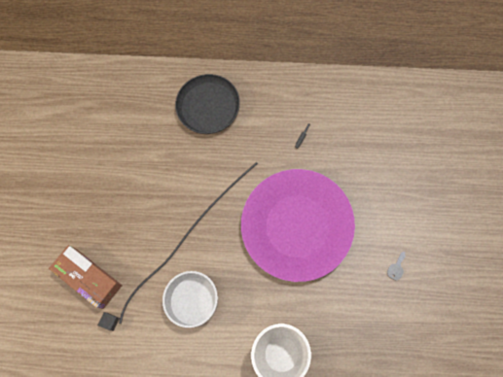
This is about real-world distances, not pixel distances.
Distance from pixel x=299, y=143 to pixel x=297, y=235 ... 14.4cm
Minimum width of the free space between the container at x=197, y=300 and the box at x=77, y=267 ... 7.0cm
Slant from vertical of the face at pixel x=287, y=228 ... 90°
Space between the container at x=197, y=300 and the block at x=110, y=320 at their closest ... 7.0cm
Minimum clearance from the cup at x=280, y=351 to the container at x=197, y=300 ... 7.7cm
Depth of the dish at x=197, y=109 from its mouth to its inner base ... 1.6cm
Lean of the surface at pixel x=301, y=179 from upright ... 58°
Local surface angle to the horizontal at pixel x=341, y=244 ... 32°
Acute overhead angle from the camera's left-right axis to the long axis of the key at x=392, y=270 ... 61°
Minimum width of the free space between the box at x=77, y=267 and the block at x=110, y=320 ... 0.8cm
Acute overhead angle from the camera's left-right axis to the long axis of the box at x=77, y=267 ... 37°
